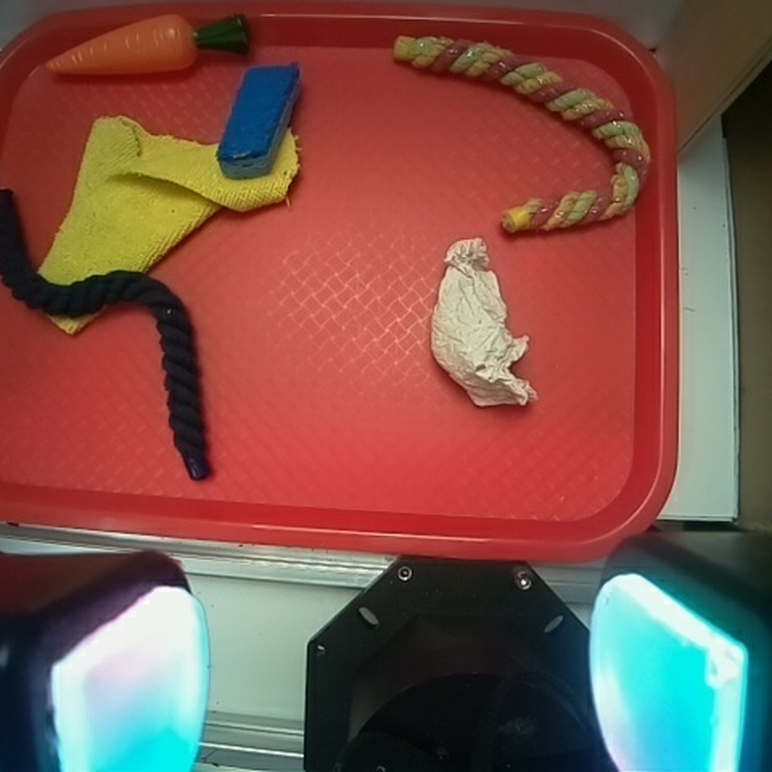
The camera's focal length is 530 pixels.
Between the toy carrot @ [134, 45] and the crumpled white wad @ [480, 322], how far is it? In millimeters, please. Answer in JSON.
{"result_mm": 255}
Find which of the toy carrot @ [134, 45] and the crumpled white wad @ [480, 322] lies farther from the camera. Answer in JSON.
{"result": "toy carrot"}
The blue sponge @ [258, 118] — how wide is it in reality? In millimeters, please. Answer in JSON.
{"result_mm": 30}
Say how far the blue sponge @ [258, 118] is from the yellow cloth @ [151, 184]. In millimeters, please. Answer in JSON.
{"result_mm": 70}
